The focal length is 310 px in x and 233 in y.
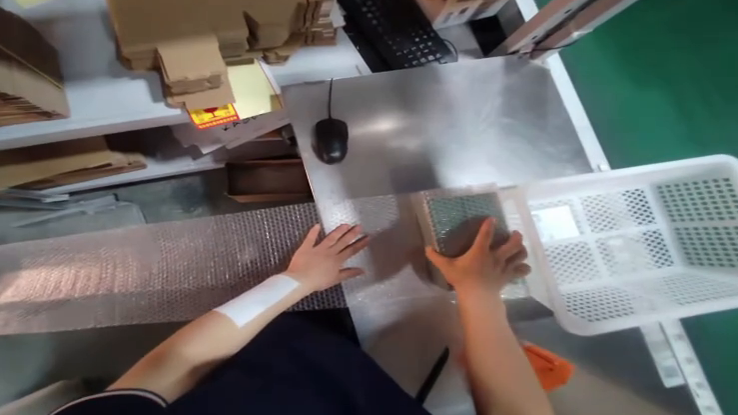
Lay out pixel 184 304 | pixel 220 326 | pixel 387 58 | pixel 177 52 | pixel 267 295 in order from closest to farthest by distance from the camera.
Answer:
pixel 220 326, pixel 267 295, pixel 177 52, pixel 184 304, pixel 387 58

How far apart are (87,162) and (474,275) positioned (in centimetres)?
101.0

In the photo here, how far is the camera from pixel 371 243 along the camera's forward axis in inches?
23.37

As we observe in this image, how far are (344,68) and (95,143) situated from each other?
0.72m

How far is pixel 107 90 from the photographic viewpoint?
21.78 inches

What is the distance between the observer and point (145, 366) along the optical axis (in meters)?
0.28

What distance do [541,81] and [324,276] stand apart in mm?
683

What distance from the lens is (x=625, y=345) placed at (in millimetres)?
717

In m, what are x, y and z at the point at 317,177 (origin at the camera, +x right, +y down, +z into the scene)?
(-0.098, -0.075, 0.588)

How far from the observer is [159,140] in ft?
3.37

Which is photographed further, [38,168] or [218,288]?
[38,168]

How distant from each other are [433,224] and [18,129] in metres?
0.84

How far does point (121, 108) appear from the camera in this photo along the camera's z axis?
1.821ft

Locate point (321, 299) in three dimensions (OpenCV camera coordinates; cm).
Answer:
(-8.7, 21.8, 56.6)

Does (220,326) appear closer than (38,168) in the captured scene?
Yes

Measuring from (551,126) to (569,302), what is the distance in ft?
1.45

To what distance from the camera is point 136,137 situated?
101.7 centimetres

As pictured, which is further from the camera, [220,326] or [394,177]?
[394,177]

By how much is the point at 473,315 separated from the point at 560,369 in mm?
247

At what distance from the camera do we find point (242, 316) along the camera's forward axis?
37.7 centimetres

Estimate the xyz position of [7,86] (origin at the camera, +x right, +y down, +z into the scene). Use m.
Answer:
(-0.564, -0.254, 0.385)

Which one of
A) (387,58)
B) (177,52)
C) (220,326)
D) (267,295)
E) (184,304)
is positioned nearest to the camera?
(220,326)

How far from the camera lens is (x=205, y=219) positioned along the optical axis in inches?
22.81
